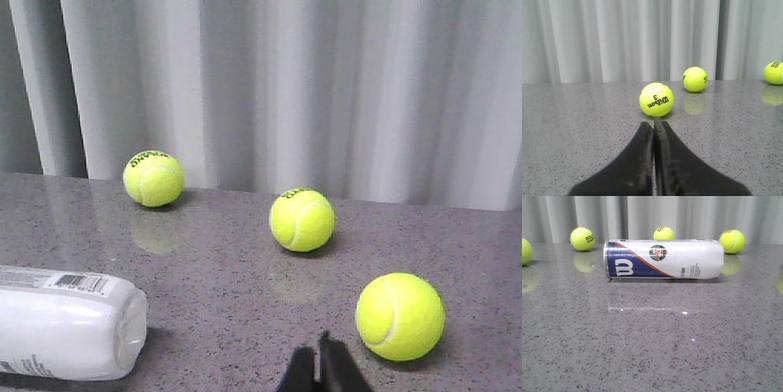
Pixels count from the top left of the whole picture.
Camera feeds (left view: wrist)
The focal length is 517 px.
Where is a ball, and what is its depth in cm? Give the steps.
Pixel: (399, 317)
Edge pixels: (355, 316), (445, 316)
Size in pixels = 445 - 355 = 90 px
Actual size ≈ 6.7 cm
Distance from the camera = focal length · actual size / size in pixels = 517 · 6.7 / 90 = 38.5 cm
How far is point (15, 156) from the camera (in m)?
0.73
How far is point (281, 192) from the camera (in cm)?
70.1
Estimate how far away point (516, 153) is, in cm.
63.7
